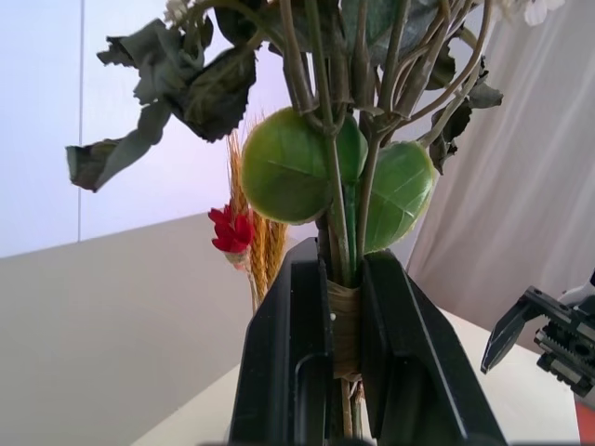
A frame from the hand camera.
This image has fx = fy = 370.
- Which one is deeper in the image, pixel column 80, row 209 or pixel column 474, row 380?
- Pixel column 80, row 209, it's more distant.
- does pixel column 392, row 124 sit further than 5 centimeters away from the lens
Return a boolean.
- True
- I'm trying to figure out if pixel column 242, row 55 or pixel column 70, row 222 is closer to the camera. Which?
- Pretty sure it's pixel column 242, row 55.
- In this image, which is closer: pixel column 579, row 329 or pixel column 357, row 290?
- Looks like pixel column 357, row 290.
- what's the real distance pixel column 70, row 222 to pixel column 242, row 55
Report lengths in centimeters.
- They're about 66.5 centimeters apart.
